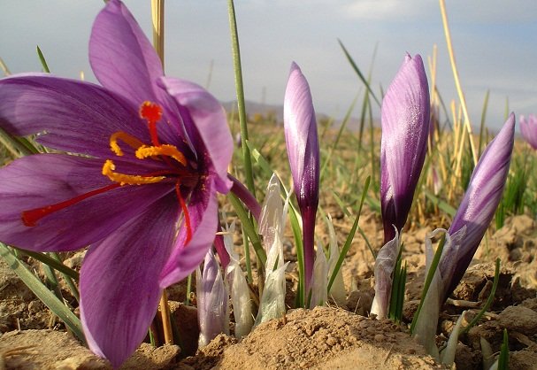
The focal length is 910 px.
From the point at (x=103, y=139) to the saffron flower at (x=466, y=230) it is 4 inches.
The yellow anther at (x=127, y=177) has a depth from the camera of 8 inches.
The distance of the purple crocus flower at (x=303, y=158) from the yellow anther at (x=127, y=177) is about 2 inches.
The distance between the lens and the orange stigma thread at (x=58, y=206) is 8 inches.
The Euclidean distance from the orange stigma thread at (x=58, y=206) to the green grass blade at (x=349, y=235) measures 3 inches.
